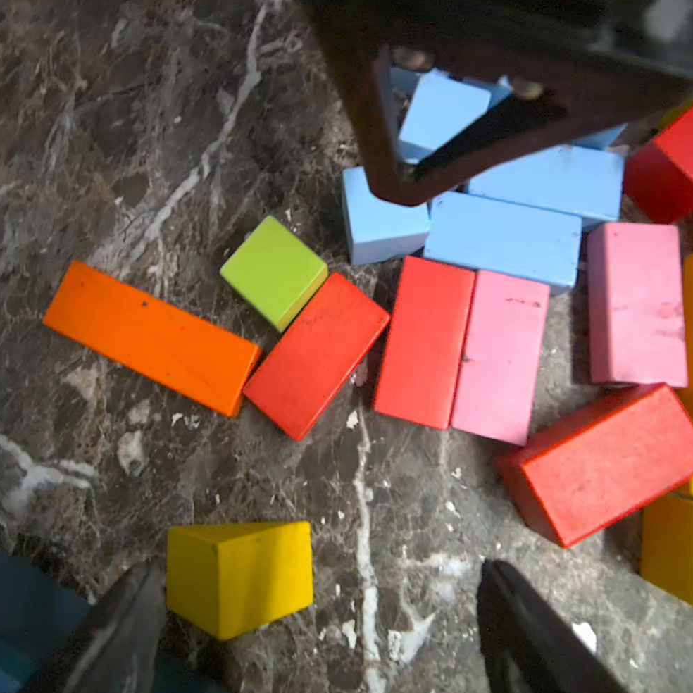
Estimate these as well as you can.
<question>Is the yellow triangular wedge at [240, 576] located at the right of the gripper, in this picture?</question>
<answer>No.</answer>
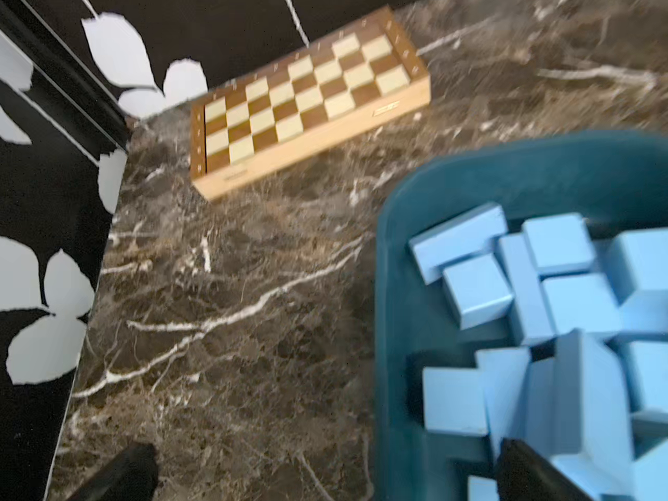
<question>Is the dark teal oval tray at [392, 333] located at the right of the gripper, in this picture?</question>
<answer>Yes.</answer>
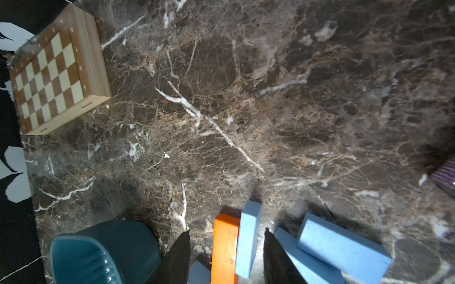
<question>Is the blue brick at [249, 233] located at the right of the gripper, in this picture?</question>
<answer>Yes.</answer>
